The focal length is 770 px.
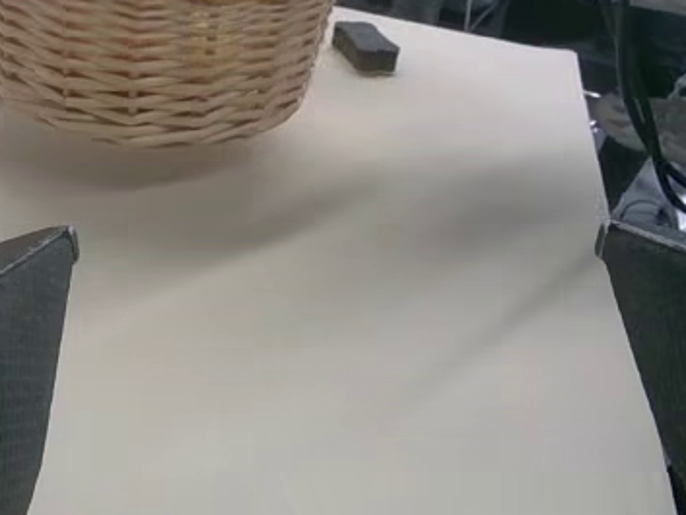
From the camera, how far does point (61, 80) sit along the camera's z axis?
1.079 ft

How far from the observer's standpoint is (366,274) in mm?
355

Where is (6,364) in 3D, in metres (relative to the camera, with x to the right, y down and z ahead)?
(-0.033, 0.011, 0.073)

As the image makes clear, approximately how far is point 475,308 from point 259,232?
0.104m

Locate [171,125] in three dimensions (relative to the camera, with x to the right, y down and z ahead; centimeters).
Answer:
(-8.1, -6.3, 35.3)

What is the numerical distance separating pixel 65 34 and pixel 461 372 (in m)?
0.220

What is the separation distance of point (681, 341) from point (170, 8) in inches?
10.91

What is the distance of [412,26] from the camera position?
71.2 cm

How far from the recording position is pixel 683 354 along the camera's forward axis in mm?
88

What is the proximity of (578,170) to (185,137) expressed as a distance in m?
0.264

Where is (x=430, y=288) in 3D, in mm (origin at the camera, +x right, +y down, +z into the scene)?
(39, 14, 360)

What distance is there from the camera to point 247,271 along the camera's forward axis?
334mm

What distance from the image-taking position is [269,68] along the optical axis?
14.36 inches

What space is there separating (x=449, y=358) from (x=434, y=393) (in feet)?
0.079

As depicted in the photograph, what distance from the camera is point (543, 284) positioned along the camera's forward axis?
385 mm

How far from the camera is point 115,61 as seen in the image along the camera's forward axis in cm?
32.5

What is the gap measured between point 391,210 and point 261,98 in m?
0.090

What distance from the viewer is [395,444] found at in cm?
27.9
